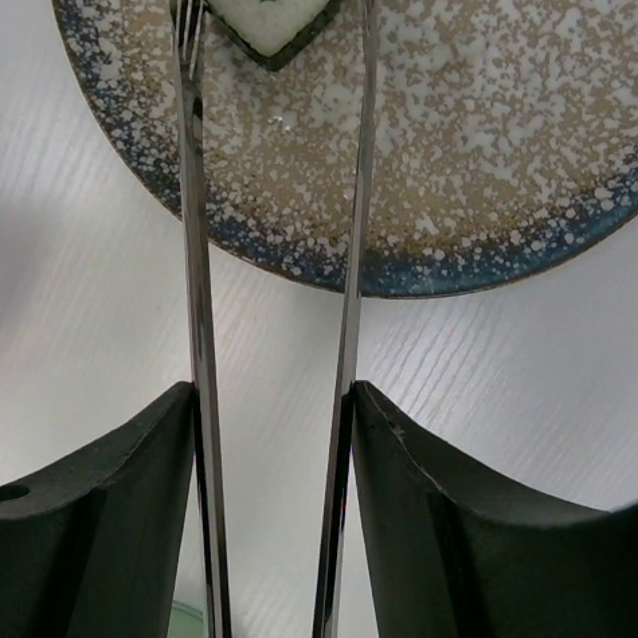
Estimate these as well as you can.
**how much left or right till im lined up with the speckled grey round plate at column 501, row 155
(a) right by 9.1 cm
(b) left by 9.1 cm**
a

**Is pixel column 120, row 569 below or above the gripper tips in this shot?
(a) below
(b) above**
a

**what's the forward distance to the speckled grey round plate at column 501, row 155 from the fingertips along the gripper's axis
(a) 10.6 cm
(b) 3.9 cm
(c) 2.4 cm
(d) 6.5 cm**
a

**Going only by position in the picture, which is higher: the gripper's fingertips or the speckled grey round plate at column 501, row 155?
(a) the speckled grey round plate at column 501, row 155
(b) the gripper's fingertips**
a

